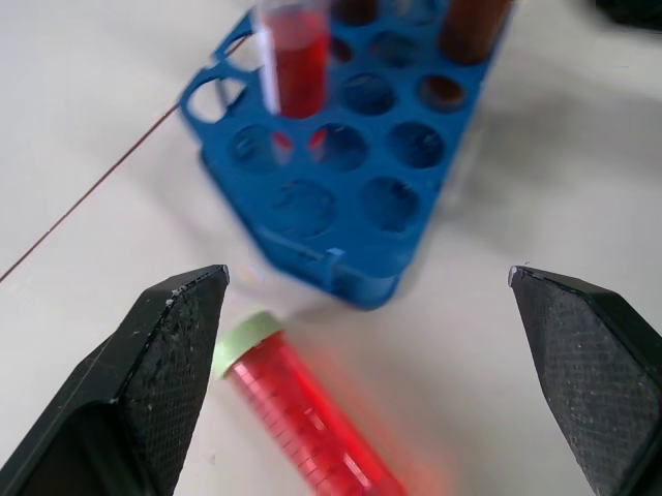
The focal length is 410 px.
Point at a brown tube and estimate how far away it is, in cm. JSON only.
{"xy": [474, 21], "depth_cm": 18.8}
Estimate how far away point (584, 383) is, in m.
0.07
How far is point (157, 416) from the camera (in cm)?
6.5
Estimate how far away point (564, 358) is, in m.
0.08
